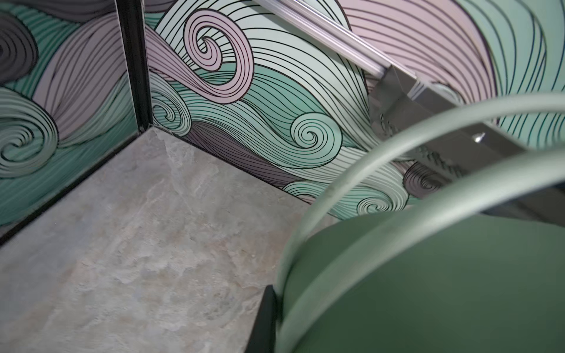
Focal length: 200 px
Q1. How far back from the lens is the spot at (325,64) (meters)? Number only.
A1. 0.395

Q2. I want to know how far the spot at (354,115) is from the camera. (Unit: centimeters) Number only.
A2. 44.6

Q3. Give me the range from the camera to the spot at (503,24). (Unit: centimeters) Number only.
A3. 29.7

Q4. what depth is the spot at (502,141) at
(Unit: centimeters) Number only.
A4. 36.0

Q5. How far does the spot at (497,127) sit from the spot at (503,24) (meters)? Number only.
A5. 0.153

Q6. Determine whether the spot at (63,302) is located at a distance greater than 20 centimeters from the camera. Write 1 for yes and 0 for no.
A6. 1

